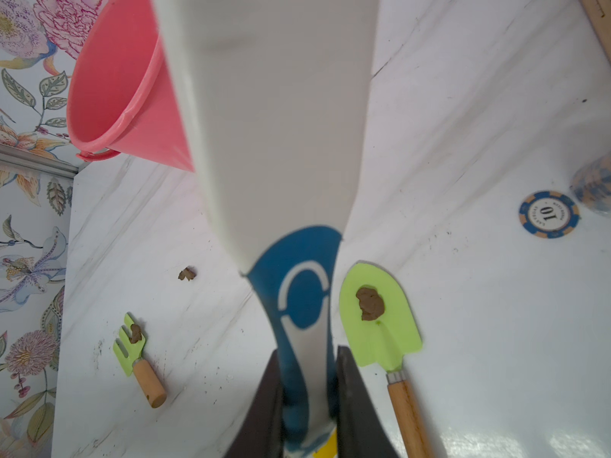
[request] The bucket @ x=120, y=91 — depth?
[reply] About 38.5 centimetres.
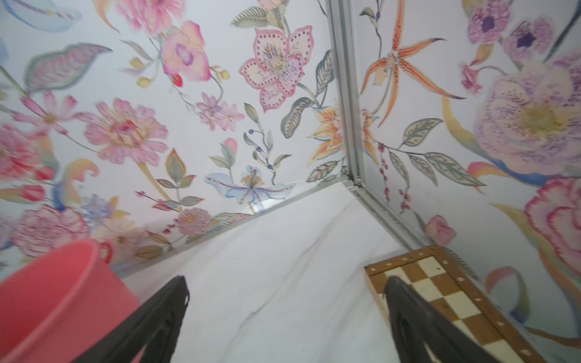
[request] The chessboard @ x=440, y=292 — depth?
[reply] About 27.0 centimetres.
